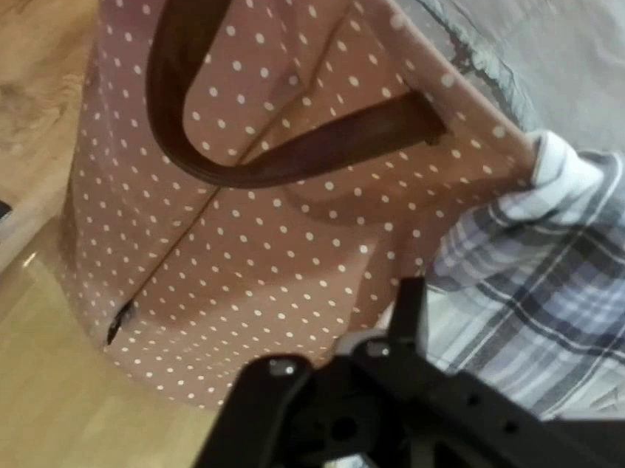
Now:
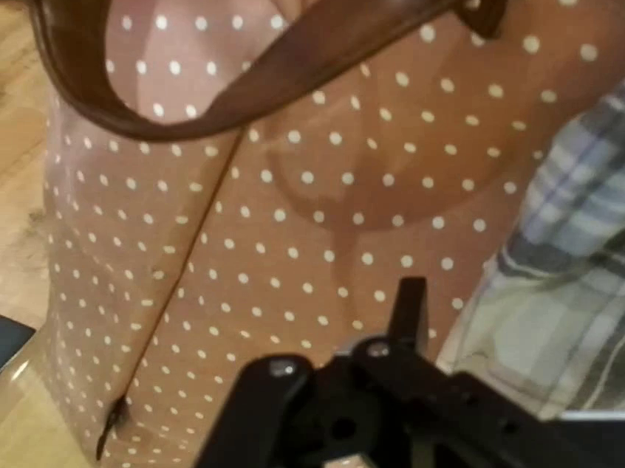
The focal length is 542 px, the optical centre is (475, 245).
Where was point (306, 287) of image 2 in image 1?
[290, 253]
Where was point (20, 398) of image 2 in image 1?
[30, 283]
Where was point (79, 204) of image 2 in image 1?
[118, 161]
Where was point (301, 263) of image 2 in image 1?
[288, 237]
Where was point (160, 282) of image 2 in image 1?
[177, 228]
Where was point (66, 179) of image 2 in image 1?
[107, 137]
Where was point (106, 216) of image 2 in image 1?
[140, 175]
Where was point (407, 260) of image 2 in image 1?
[364, 249]
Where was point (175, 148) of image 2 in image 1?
[204, 144]
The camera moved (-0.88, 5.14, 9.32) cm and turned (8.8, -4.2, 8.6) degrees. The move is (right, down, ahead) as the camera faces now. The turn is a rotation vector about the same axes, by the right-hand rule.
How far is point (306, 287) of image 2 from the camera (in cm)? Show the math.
In image 1: (290, 253)
Lens distortion: small
Without the rotation = (290, 253) rotated by (-8.8, 4.2, -8.6) degrees = (340, 360)
Disparity in y = 360 - 287 = 73 px
Pixels from centre = 360 - 245 = 115 px
Depth = (focal length * move down - pixels from centre * move ahead) / disparity = (542 * 5.14 - 115 * 9.32) / 73 = (2785.88 - 1071.8) / 73 = 1714.08 / 73 = 23.5 cm
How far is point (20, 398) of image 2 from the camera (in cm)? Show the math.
In image 1: (30, 283)
Lens distortion: small
Without the rotation = (30, 283) rotated by (-8.8, 4.2, -8.6) degrees = (97, 426)
Disparity in x = 97 - 20 = 77 px
Pixels from centre = 97 - 475 = -378 px
Depth = (focal length * move right - pixels from centre * move ahead) / disparity = (542 * (-0.88) - (-378) * 9.32) / 77 = (-476.96 - (-3522.96)) / 77 = 3046 / 77 = 39.6 cm
